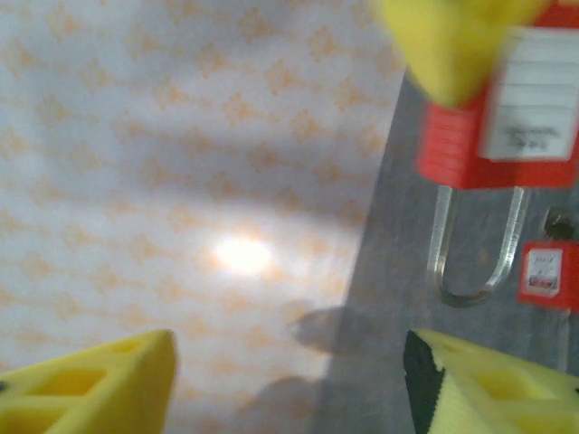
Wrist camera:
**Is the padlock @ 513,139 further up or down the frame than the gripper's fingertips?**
up

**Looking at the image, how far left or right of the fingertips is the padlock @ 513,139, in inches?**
right: 2.2

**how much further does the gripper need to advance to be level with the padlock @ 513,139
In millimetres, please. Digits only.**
21

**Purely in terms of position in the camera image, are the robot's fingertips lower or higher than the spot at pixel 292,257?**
lower

